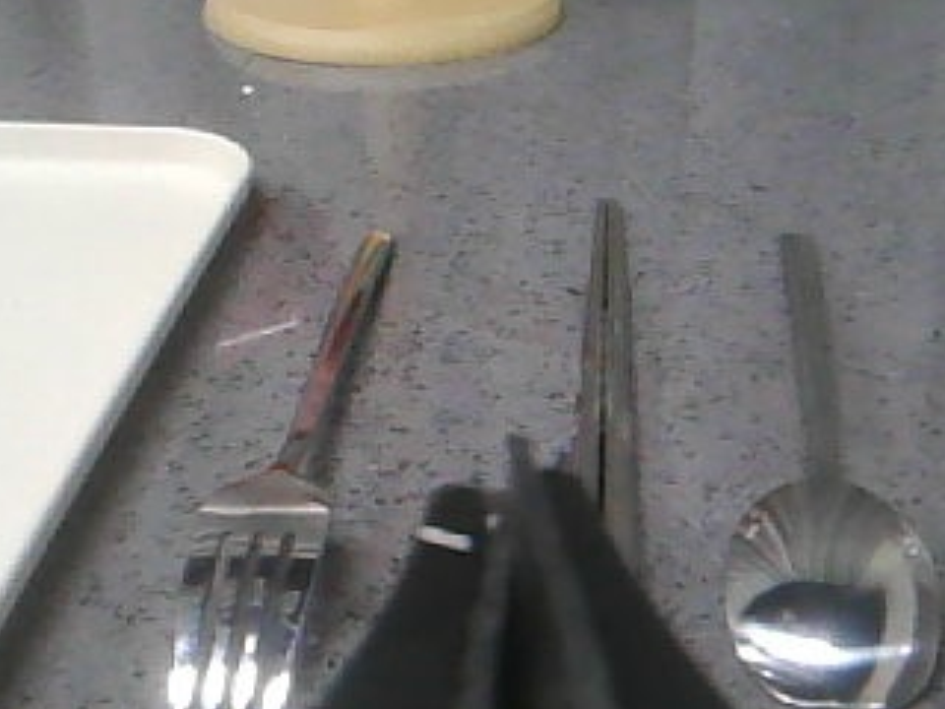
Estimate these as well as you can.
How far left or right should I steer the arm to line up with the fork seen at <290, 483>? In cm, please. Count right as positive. -4.1
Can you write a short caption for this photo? Metal cutlery laid out on a speckled grey surface beside a white tray.
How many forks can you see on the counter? Just one.
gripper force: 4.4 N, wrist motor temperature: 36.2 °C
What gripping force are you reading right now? My gripper force reads 4.4 N.
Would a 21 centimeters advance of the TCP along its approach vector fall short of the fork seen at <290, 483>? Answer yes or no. no
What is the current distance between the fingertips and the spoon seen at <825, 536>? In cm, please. 16.7
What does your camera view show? I see a fork, a pair of chopsticks and a spoon on a speckled grey surface, with part of a white tray on the left, a round tan base at the top and my dark gripper at the bottom.
